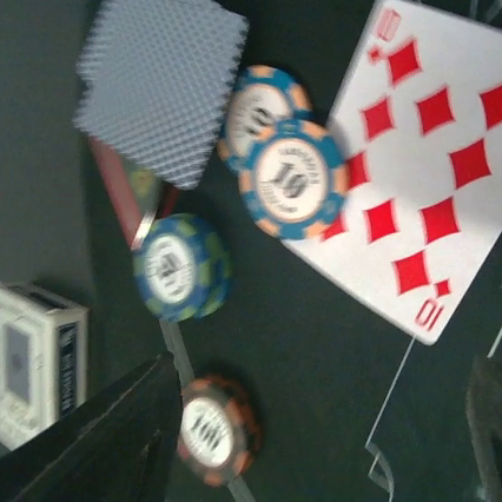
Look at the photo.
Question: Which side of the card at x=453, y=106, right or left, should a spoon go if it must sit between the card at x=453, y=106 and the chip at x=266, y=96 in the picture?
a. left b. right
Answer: a.

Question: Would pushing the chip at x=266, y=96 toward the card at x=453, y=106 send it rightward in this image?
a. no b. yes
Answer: b.

